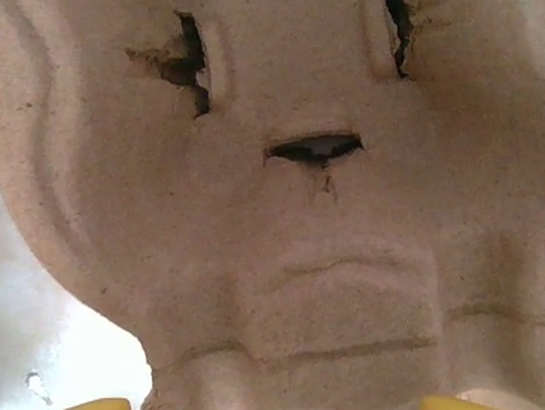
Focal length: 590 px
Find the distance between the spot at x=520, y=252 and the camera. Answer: 3.9 inches
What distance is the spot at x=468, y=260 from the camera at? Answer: 4.0 inches
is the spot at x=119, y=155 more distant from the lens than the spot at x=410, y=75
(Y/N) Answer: N
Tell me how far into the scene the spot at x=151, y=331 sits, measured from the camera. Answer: 4.2 inches
